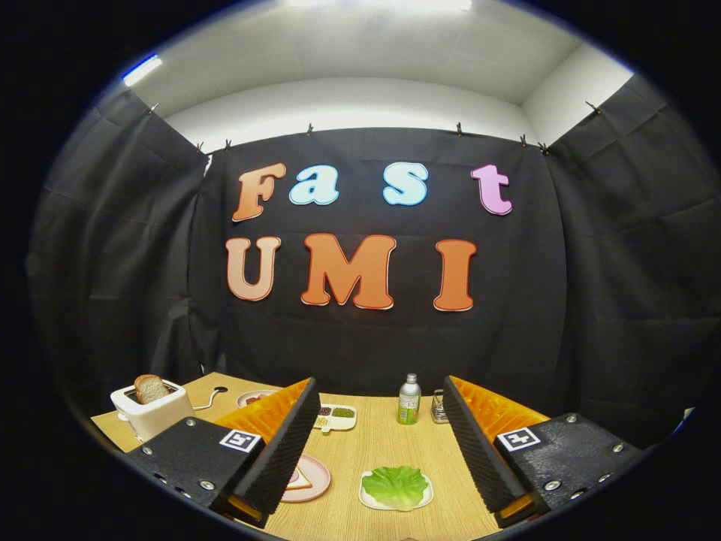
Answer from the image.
Depth check: which is nearer the camera, pixel [499, 366] or the bottle at [409, 400]? Tell me briefly. Pretty sure it's the bottle at [409, 400].
How far does pixel [268, 293] lie from the point of view of this shot? Roughly is fine. Tell me briefly. Estimated at 1018 mm.
the camera and the divided tray at [336, 418] more than 280 mm apart? (Y/N) Y.
What's the depth of pixel [214, 396] in this frame? Roughly is fine. Tell me briefly. 653 mm from the camera.
Measure the divided tray at [336, 418] to the bottle at [409, 400], straight line. Roughly is fine. Tell me briefly. I'd say 238 mm.
